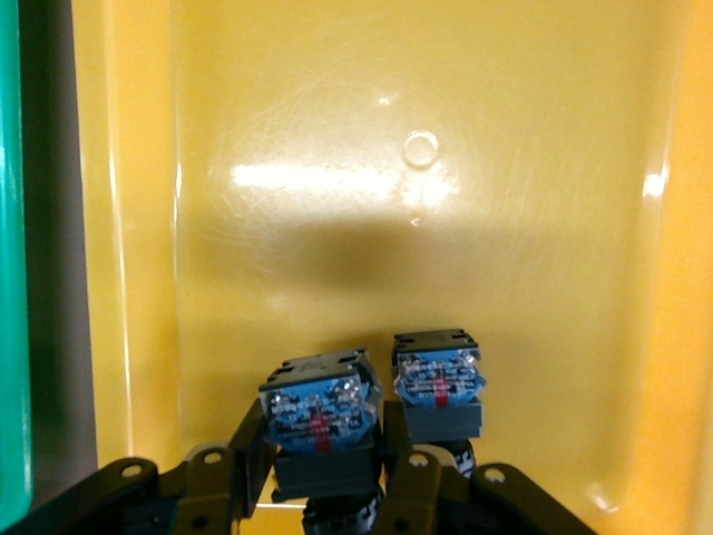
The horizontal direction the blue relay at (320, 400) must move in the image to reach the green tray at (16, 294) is left.
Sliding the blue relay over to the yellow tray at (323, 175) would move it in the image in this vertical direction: up.
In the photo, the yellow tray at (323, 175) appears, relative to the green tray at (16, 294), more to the right.
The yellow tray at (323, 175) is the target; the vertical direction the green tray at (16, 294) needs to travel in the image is up.
